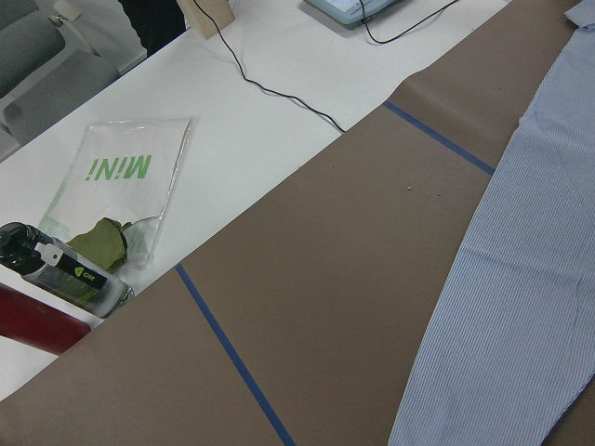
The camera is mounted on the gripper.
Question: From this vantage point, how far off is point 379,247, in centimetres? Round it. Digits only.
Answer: 55

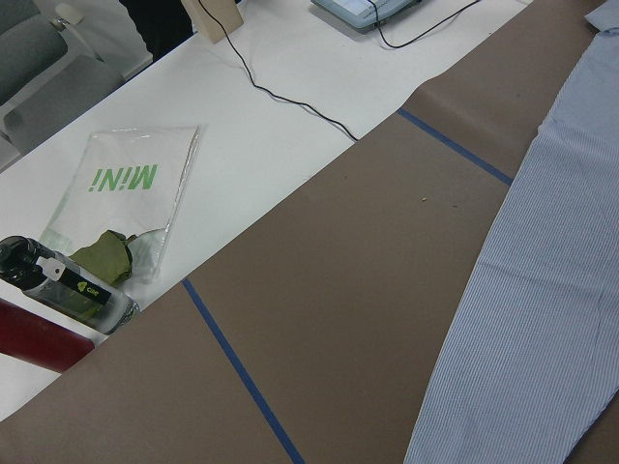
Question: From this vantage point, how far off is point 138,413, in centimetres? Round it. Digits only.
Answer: 54

